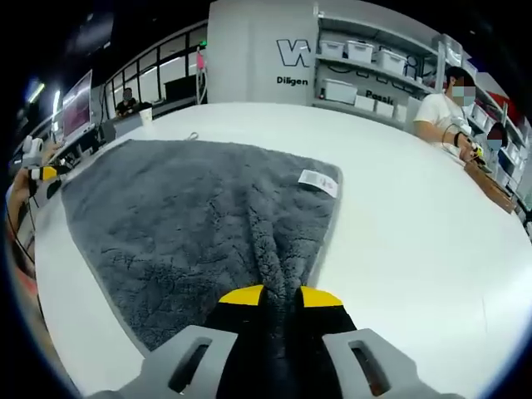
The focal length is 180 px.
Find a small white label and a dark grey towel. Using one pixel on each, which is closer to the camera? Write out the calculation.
Small white label: pixel (311, 178), depth: about 22.6 cm
Dark grey towel: pixel (179, 224), depth: about 16.9 cm
Compare the depths: 16.9 < 22.6
Answer: dark grey towel
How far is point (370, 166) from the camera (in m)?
0.300
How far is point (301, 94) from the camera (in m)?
2.162
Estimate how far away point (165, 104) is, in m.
1.795
